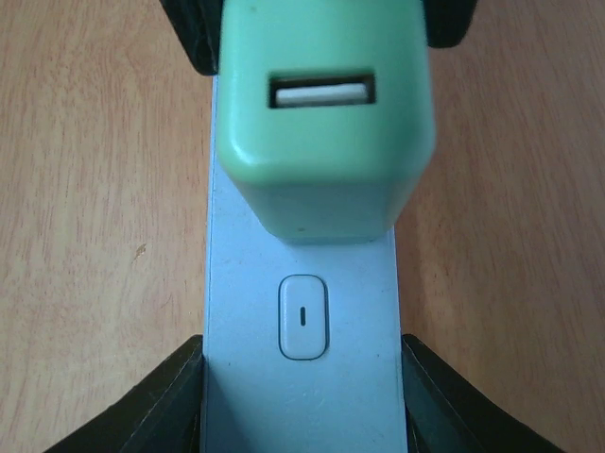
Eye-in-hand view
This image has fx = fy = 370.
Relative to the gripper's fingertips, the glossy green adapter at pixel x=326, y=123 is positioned 0.3cm to the right, 6.4cm up and 2.8cm back.
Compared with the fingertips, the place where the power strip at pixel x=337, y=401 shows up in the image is lower.
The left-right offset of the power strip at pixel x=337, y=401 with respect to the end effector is 0.7cm to the right.
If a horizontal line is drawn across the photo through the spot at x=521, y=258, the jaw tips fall below it.
